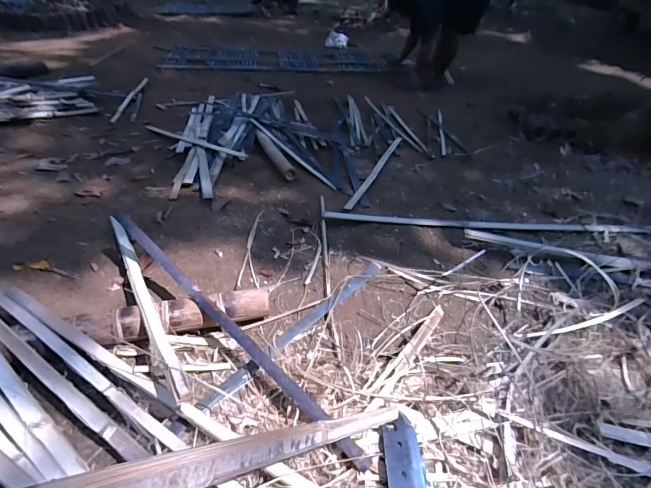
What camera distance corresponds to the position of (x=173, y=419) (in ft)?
2.389

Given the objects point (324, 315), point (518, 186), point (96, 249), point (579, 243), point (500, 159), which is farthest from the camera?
point (500, 159)

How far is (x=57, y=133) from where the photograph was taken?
1.979m

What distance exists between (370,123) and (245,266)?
1.603 meters

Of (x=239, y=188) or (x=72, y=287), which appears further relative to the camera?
(x=239, y=188)

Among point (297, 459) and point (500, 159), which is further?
point (500, 159)

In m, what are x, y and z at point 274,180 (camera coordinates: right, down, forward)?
(-0.224, -0.281, 1.643)

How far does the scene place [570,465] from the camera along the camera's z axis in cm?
70.1

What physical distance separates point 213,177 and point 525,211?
4.384 ft

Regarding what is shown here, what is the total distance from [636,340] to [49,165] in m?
2.235

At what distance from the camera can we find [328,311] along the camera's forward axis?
0.965 metres

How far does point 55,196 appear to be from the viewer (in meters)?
1.443

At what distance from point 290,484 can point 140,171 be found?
4.876 feet

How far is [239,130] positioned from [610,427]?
1.915 metres

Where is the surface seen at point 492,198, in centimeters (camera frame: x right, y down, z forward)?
(74.5, -20.5, 166.7)

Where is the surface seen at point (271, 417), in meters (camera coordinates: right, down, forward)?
(-0.107, 0.347, 0.745)

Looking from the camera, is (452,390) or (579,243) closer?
(452,390)

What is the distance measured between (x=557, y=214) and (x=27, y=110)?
279.9cm

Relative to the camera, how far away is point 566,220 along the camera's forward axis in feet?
4.989

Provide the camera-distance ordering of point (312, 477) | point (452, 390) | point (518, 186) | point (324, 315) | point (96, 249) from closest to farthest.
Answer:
point (312, 477), point (452, 390), point (324, 315), point (96, 249), point (518, 186)

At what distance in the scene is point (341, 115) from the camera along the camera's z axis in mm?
2456

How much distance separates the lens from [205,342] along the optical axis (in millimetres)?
886

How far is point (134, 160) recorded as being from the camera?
1779mm
